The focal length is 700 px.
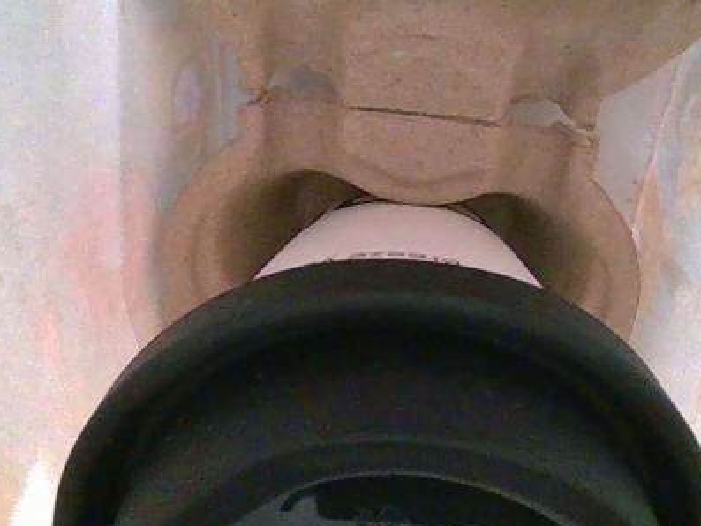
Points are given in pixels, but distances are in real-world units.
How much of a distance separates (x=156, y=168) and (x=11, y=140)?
1.52 inches

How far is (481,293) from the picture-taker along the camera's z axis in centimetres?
8.1

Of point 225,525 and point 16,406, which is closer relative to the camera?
point 225,525

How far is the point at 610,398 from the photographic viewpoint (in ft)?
0.268

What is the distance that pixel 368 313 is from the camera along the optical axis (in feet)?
0.260

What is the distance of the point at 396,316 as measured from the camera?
0.079m

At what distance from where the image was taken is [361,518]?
0.072 meters

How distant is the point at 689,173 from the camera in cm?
17.8

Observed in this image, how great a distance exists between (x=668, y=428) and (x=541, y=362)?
0.060 ft

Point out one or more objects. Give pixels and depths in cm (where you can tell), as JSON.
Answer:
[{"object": "takeout coffee", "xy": [389, 486], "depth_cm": 7.1}, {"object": "pulp carrier", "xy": [424, 60]}]

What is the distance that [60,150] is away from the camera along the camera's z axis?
0.623 ft

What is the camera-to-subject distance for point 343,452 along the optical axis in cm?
6.6

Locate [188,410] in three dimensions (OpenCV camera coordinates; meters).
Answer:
(-0.019, 0.018, 0.083)

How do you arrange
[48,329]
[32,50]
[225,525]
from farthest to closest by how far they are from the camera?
[48,329], [32,50], [225,525]

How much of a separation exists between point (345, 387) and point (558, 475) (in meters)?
0.024

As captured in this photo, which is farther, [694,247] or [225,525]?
[694,247]

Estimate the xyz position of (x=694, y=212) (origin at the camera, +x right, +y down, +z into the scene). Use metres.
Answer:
(0.092, -0.013, 0.182)
